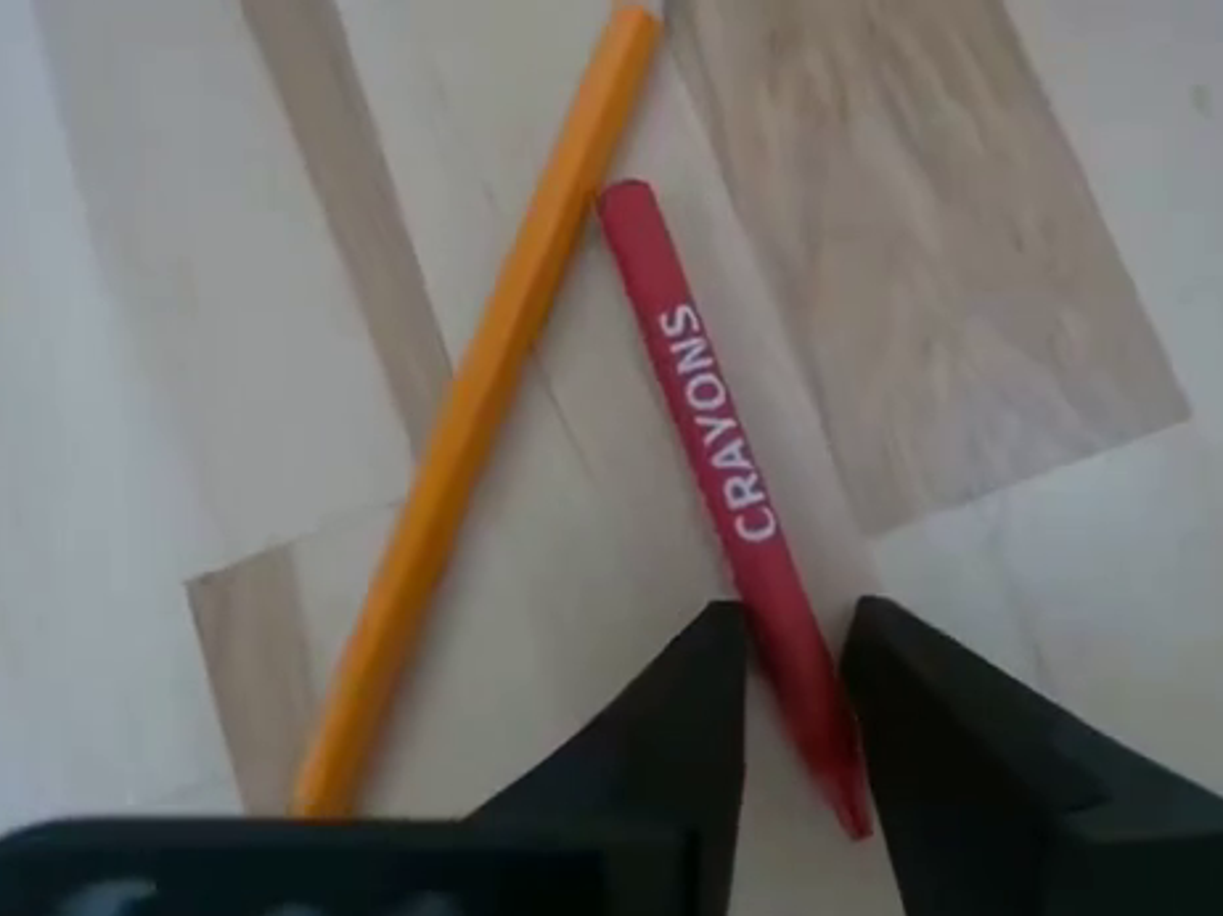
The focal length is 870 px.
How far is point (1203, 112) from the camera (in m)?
0.10
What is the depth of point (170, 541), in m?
0.09
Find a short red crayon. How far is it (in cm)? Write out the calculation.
Location: (726, 475)
Edge pixels: (619, 184), (860, 837)
Apparent span = sqrt((860 - 619)^2 + (837 - 184)^2) = 696 px
Physical span: about 7.2 cm
Depth = focal length * physical span / apparent span = 870 * 7.2 / 696 = 9.0 cm
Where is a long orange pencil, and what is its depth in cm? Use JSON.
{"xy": [475, 419], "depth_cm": 9.0}
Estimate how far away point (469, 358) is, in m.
0.09
